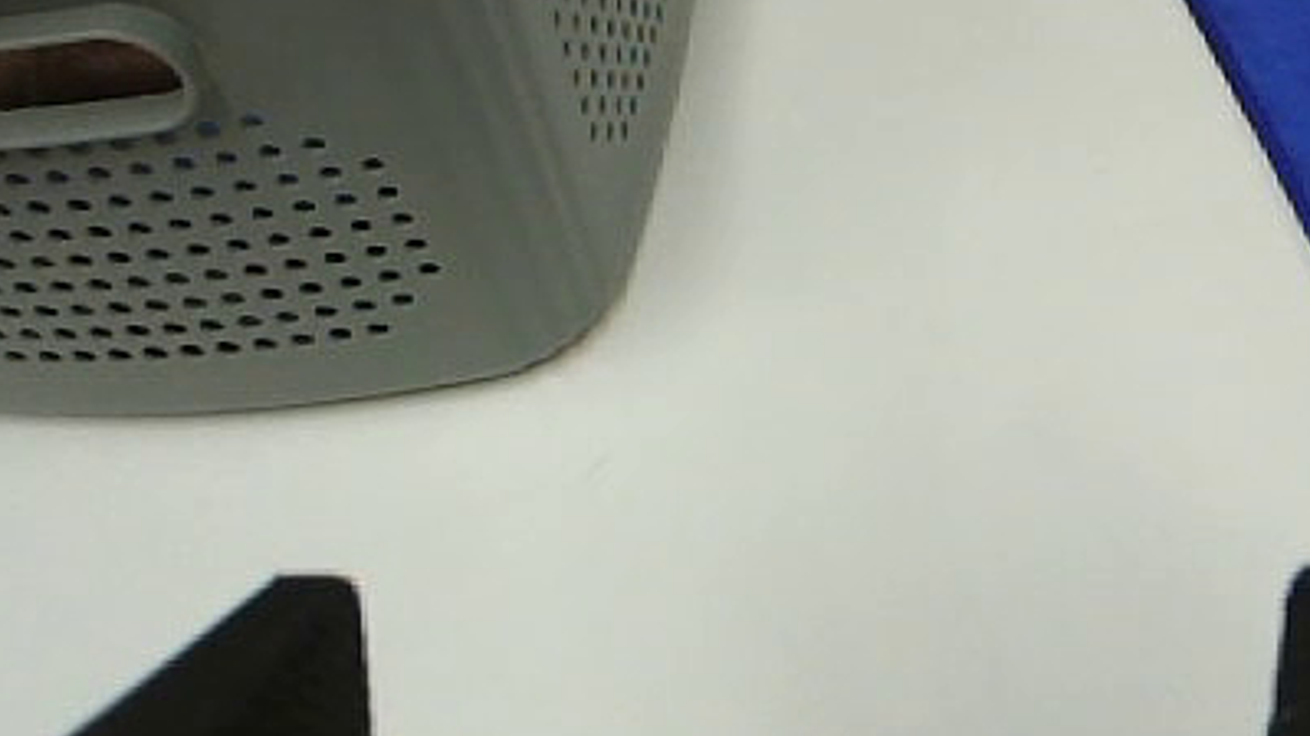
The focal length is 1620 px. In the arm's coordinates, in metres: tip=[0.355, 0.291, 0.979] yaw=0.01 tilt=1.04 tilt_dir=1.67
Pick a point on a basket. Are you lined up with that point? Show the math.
Basket: pixel (303, 103)
Spot straight below the gripper: below the image
Offset right in the image ≈ -0.135 m
Offset up in the image ≈ 0.206 m
Image right, in the arm's axes = (cos(yaw), sin(yaw)) = (cos(0.01), sin(0.01)) = (1.000, 0.010)
Image up, in the arm's axes = (-sin(yaw), cos(yaw)) = (-0.010, 1.000)
Move = offset right × image right + offset up × image up = -0.135 × (1.000, 0.010) + 0.206 × (-0.010, 1.000) = (-0.137, 0.205) m
Goal = tip + move = (0.355, 0.291) + (-0.137, 0.205) = (0.218, 0.496) m
Distance to move = √((-0.137)² + 0.205²) = 0.247 m
Lined up (within 0.02 m)? 0.247 ≥ 0.02, so no
